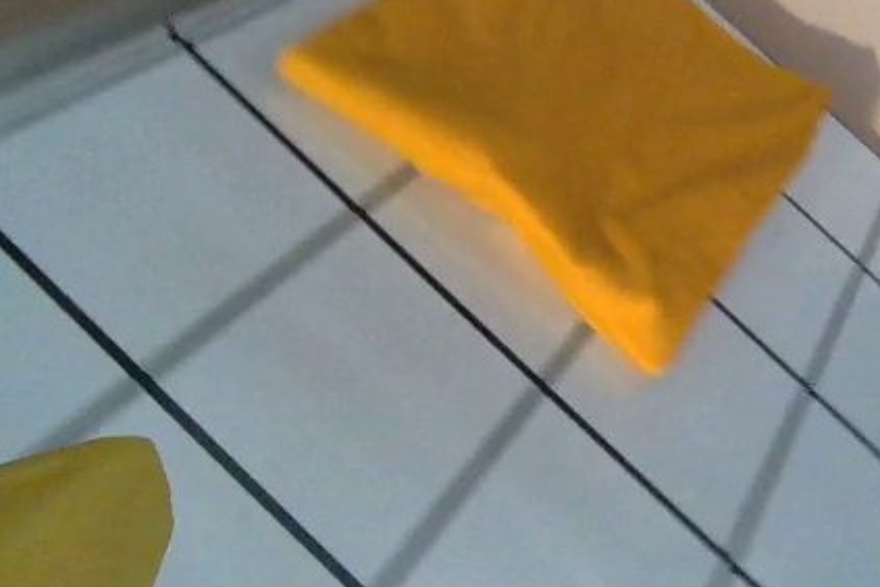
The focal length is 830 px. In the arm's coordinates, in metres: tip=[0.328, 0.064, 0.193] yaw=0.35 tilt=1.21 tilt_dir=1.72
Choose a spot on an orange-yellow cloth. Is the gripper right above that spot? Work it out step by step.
Orange-yellow cloth: at (531, 69)
Where the gripper would land: below the picture
Error right in the picture ≈ 0.057 m
Error up in the picture ≈ 0.246 m
Picture right, in the arm's axes = (cos(yaw), sin(yaw)) = (cos(0.35), sin(0.35)) = (0.939, 0.343)
Picture up, in the arm's axes = (-sin(yaw), cos(yaw)) = (-0.343, 0.939)
Move = error right × picture right + error up × picture up = 0.057 × (0.939, 0.343) + 0.246 × (-0.343, 0.939) = (-0.031, 0.251) m
Goal = tip + move = (0.328, 0.064) + (-0.031, 0.251) = (0.297, 0.315) m
Distance to move = √((-0.031)² + 0.251²) = 0.253 m
Lined up (within 0.02 m)? 0.253 ≥ 0.02, so no
